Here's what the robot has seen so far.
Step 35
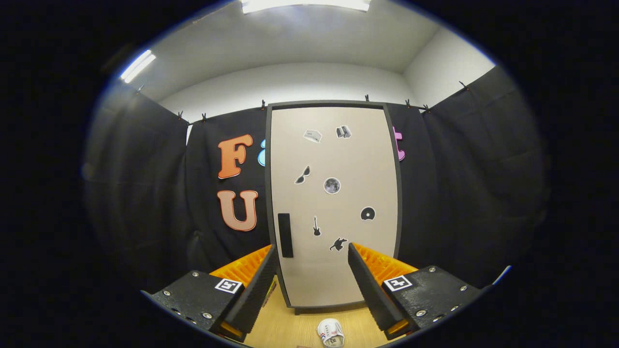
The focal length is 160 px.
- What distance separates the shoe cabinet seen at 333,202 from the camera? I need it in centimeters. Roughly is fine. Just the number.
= 40
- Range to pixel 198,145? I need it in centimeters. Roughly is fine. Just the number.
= 95
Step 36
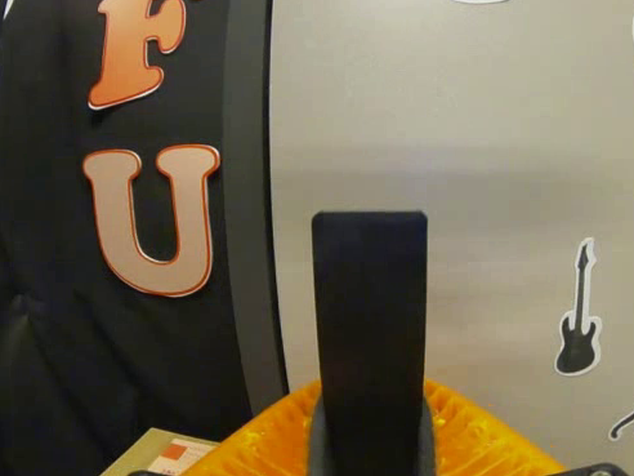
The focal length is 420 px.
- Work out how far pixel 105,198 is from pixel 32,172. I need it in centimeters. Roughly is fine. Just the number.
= 22
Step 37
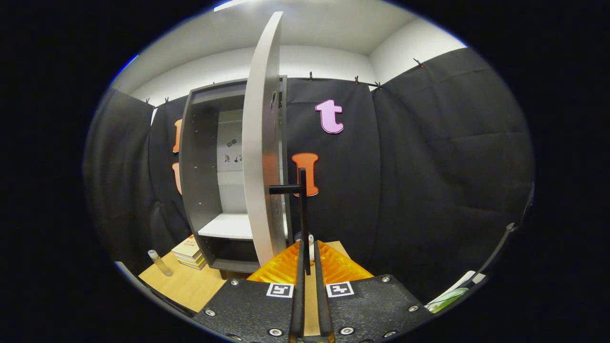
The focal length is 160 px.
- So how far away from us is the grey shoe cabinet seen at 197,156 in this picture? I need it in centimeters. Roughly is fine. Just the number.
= 48
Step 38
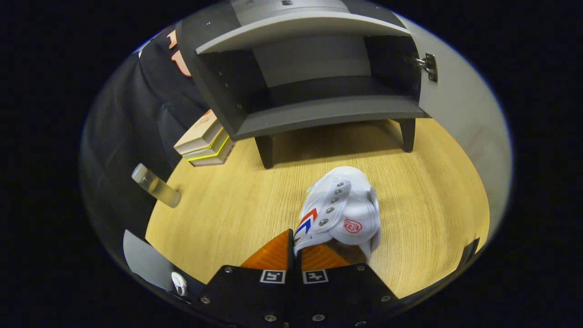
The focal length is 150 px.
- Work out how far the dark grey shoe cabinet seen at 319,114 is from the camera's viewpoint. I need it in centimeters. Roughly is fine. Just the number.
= 20
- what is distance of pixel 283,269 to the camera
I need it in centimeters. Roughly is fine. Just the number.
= 8
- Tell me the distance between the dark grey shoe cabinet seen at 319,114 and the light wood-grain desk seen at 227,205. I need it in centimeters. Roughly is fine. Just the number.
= 26
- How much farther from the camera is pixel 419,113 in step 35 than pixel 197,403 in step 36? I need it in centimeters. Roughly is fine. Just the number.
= 27
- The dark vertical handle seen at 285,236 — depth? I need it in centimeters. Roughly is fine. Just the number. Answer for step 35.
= 39
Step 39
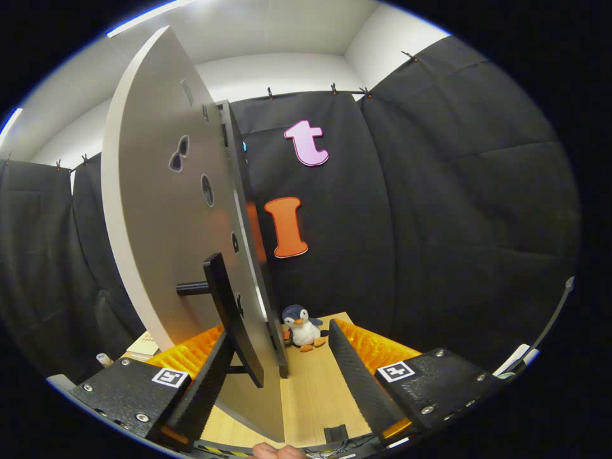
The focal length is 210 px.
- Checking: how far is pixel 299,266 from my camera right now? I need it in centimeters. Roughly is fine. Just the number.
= 104
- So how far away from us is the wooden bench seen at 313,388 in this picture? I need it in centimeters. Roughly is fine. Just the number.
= 51
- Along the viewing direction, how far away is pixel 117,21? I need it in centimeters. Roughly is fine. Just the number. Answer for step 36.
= 67
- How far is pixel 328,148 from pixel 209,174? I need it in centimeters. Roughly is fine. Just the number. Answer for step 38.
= 31
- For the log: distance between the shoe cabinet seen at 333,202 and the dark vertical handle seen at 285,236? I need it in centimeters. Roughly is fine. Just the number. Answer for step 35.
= 16
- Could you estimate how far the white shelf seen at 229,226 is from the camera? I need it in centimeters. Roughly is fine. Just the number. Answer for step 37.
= 50
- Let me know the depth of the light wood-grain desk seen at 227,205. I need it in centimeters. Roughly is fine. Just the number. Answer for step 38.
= 28
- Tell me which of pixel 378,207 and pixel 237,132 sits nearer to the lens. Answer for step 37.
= pixel 237,132
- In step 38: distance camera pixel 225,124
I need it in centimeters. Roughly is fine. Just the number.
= 21
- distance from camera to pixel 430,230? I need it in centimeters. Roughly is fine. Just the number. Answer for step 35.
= 85
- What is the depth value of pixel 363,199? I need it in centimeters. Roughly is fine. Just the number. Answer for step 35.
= 40
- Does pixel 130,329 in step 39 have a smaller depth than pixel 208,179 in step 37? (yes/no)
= No.
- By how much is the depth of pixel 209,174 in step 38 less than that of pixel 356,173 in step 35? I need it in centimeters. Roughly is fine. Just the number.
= 6
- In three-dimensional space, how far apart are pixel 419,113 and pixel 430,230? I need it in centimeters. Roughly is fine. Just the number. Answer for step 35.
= 106
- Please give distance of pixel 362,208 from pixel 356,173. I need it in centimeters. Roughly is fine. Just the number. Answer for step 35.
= 11
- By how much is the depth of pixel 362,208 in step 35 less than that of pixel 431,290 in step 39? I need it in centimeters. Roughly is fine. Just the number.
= 44
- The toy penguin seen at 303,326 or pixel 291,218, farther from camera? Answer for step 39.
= pixel 291,218
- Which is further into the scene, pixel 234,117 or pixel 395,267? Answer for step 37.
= pixel 395,267
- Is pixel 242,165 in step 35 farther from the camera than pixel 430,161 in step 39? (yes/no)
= Yes.
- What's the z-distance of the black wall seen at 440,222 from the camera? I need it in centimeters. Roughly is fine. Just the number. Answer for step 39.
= 78
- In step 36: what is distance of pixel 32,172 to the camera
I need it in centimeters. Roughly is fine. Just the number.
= 72
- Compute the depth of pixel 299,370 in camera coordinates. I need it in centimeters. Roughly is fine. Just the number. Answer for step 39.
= 61
